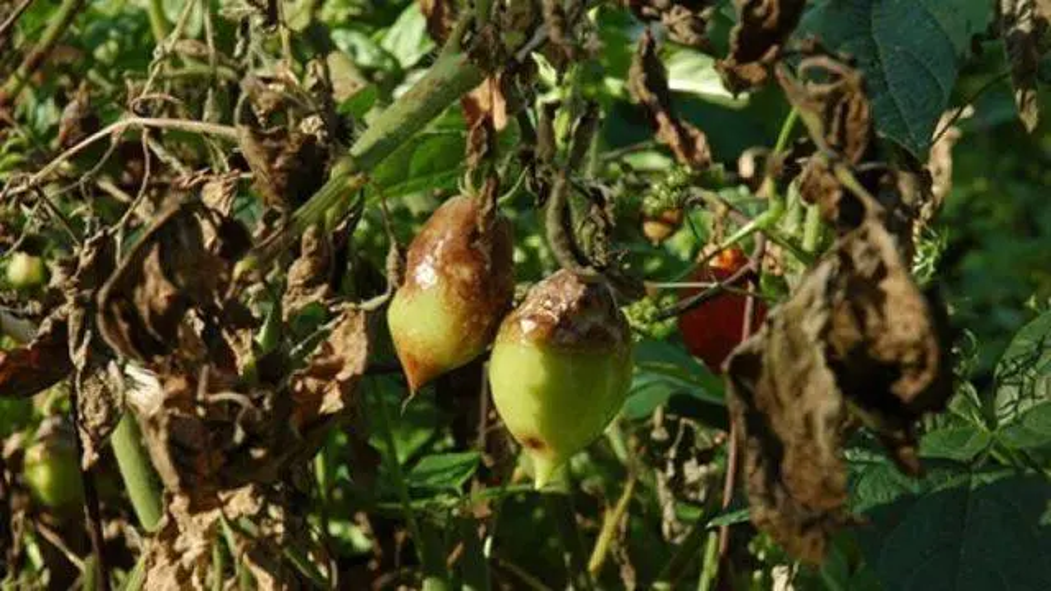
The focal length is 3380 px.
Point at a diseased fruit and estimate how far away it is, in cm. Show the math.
Pixel: (560, 368)
Edge pixels: (537, 486), (577, 278)
Span in pixels = √((577 - 537)² + (486 - 278)²) = 212 px
Actual span ≈ 6.0 cm
Distance = focal length · actual span / span in pixels = 3380 · 6.0 / 212 = 95.7 cm
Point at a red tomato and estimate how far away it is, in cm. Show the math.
Pixel: (718, 312)
Edge pixels: (706, 365), (731, 248)
Span in pixels = √((731 - 706)² + (365 - 248)²) = 120 px
Actual span ≈ 4.2 cm
Distance = focal length · actual span / span in pixels = 3380 · 4.2 / 120 = 118.3 cm
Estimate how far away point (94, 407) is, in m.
0.976
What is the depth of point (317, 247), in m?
0.965
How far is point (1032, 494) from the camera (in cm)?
105.8
